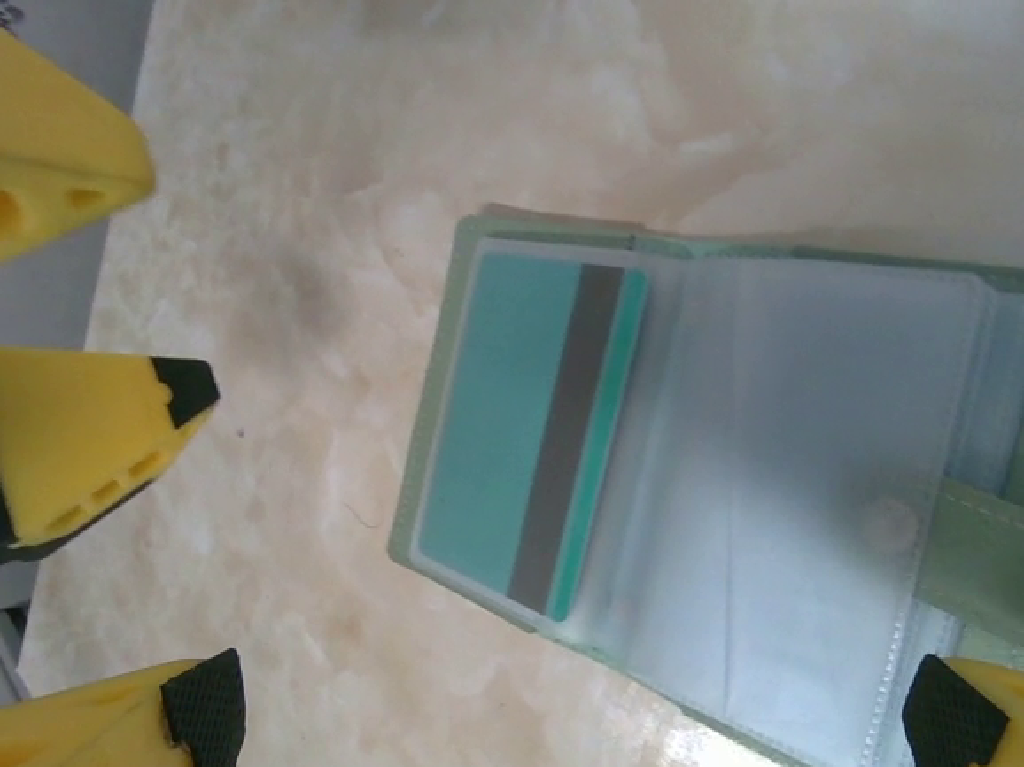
What's the depth of the teal credit card in this frame (inches)? A rough figure will do.
=> 7
How much does the teal credit card measure along its longest side (inches)? A rough figure will do.
=> 3
